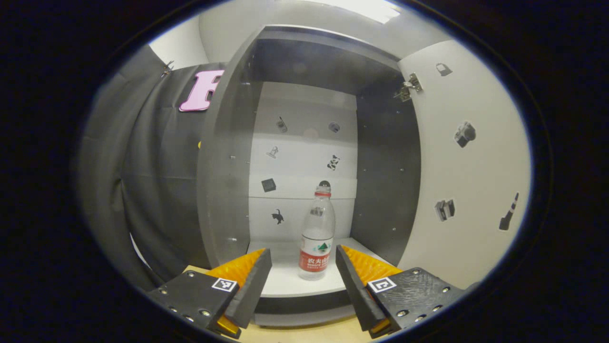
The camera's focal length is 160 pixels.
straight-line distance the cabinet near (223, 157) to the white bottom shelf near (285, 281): 31.2 centimetres
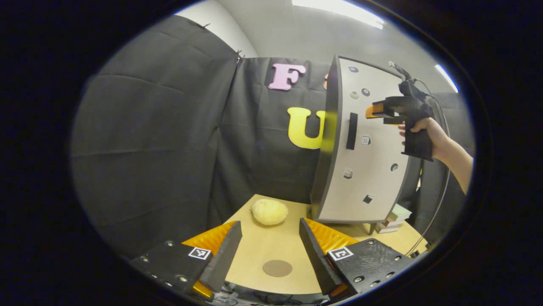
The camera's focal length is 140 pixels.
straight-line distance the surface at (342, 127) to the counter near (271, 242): 63.4 centimetres
